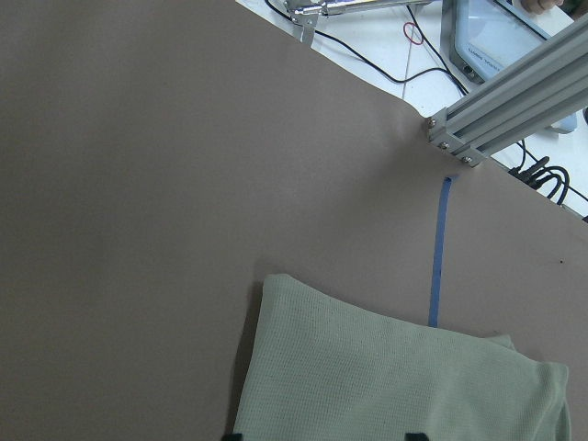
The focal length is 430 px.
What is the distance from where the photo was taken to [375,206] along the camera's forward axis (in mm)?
381

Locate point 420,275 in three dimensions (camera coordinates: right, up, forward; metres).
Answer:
(0.112, -0.047, 0.381)

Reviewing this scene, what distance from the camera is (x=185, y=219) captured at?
0.965ft

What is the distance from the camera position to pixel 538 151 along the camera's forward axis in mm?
732

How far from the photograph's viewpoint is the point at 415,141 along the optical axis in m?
0.433

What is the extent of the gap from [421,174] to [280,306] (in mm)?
209

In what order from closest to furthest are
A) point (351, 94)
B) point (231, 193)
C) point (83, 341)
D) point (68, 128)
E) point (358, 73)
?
point (83, 341) < point (68, 128) < point (231, 193) < point (351, 94) < point (358, 73)

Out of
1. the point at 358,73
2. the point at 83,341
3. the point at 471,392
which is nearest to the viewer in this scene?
the point at 83,341

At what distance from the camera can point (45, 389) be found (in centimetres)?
22.7

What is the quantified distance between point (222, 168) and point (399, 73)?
420 mm

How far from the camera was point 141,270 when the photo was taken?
0.270 meters

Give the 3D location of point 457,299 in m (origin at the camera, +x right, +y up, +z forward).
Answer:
(0.151, -0.071, 0.394)

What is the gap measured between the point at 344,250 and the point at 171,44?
21.3cm

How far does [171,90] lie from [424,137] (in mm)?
258

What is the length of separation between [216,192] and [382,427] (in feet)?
0.694

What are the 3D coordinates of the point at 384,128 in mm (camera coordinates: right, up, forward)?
(88, 93, 419)

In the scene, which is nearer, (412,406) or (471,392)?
(412,406)

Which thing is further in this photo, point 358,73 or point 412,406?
point 358,73

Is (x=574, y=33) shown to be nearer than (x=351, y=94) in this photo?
Yes

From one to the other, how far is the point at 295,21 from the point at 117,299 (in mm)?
425

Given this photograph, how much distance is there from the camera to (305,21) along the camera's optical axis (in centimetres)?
54.3

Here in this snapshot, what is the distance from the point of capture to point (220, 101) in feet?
1.108

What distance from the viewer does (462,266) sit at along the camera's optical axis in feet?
1.347
